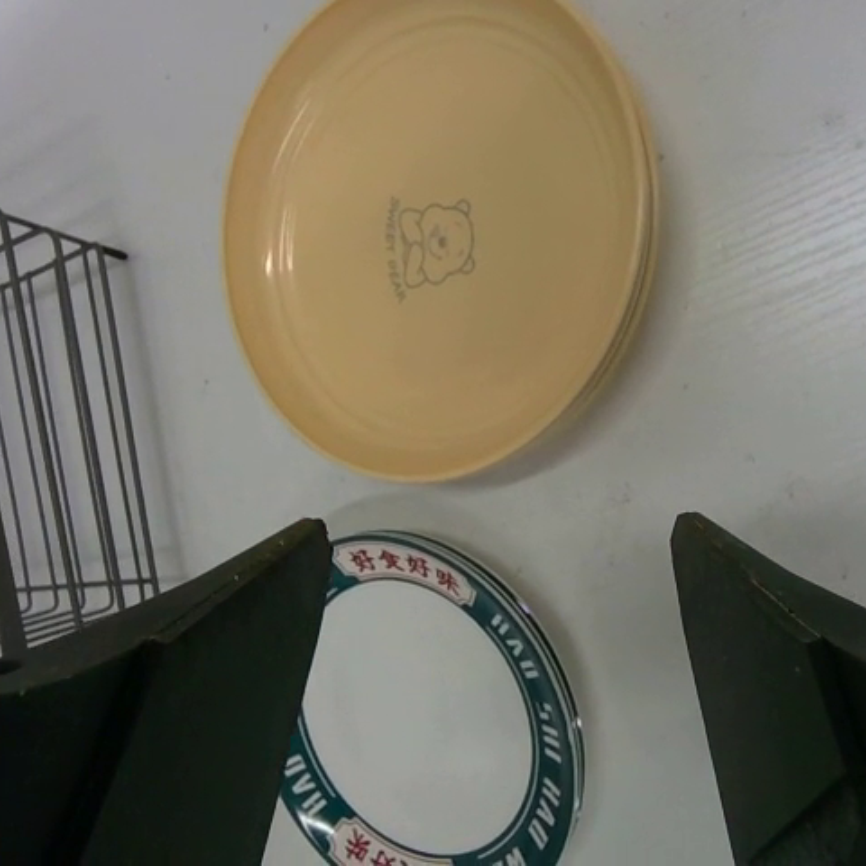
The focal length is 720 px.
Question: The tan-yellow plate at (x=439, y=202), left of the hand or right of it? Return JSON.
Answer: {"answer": "left"}

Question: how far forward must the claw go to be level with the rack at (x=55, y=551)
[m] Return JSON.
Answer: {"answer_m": 0.162}

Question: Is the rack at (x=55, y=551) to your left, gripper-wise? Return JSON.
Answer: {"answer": true}

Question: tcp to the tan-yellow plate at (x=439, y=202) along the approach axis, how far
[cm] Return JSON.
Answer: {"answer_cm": 18.6}

